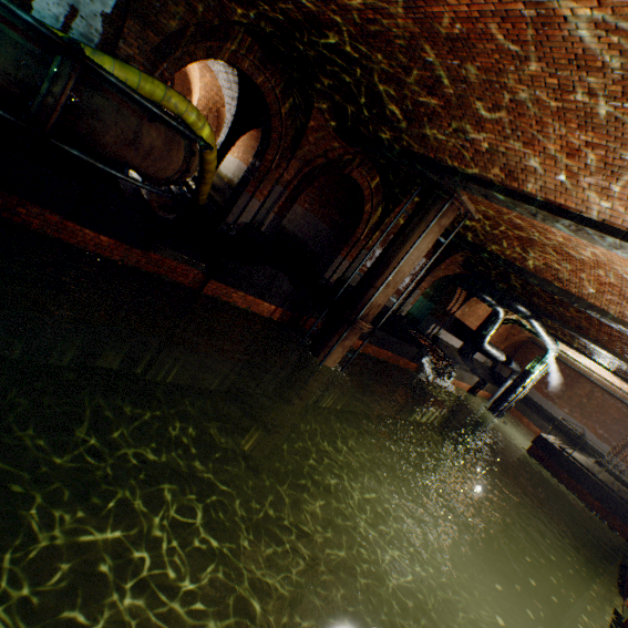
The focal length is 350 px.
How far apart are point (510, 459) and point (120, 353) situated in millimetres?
30093

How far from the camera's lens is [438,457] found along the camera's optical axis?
22228 mm

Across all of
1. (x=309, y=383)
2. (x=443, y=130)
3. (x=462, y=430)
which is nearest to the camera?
(x=443, y=130)

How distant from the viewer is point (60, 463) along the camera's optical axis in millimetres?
7377

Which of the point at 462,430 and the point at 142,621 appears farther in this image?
the point at 462,430

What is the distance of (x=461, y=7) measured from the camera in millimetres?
3583

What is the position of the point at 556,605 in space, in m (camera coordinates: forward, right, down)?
(15.00, 9.62, 11.57)

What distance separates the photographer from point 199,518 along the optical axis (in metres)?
8.61

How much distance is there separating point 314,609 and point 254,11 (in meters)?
13.4

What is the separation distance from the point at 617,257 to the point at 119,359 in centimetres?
1130

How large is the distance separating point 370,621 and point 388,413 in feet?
37.9

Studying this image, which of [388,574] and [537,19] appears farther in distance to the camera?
[388,574]

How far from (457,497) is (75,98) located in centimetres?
2202

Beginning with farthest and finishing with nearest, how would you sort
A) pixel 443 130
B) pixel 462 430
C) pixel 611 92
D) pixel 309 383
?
pixel 462 430, pixel 309 383, pixel 443 130, pixel 611 92

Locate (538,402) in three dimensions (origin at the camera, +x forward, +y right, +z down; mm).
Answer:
(30531, 18602, 7279)

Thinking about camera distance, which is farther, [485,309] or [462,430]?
[462,430]

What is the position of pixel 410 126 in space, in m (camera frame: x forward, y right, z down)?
(6.94, 1.89, -3.72)

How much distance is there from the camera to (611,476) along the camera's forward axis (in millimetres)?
19177

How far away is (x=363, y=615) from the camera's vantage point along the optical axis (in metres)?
9.57

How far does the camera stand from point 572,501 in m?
18.2

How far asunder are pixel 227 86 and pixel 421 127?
10.3m

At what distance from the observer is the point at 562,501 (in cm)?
1847

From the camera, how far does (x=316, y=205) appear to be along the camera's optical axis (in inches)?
670
